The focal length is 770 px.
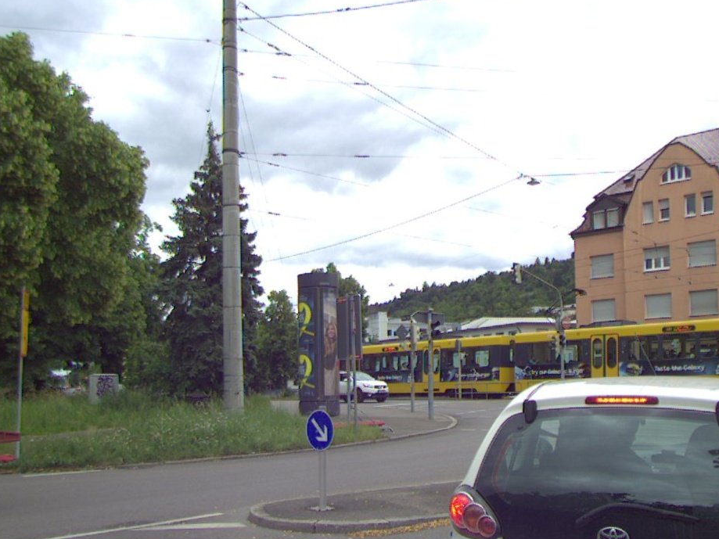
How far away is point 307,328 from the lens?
2653cm

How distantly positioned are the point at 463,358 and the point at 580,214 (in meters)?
20.2

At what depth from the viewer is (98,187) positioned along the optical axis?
1887 cm

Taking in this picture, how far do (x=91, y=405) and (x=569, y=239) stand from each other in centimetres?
4027

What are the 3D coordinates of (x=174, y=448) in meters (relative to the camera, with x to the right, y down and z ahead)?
(-3.88, 3.62, 15.87)

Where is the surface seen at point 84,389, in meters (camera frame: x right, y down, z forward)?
(-10.60, 4.49, 29.37)

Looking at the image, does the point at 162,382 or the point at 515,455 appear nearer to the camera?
the point at 515,455

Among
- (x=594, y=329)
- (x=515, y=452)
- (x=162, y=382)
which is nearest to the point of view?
(x=515, y=452)

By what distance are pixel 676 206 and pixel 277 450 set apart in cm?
4457

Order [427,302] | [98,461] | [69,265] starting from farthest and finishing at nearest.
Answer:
[427,302] > [69,265] > [98,461]

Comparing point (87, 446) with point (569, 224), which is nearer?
point (87, 446)

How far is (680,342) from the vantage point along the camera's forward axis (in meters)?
34.8

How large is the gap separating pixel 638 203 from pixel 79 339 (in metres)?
38.9

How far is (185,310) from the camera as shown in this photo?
1261 inches

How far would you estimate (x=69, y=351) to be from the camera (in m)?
35.3

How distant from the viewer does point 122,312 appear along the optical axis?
1475 inches

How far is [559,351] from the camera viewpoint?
3722 cm

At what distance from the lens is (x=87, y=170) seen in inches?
742

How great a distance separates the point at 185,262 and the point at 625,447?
29.5m

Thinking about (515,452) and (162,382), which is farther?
(162,382)

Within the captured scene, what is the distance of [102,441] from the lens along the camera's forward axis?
16367 mm

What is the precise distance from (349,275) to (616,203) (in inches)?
1152

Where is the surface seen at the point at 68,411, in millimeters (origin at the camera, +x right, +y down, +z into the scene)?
(-10900, 5092, 28408)
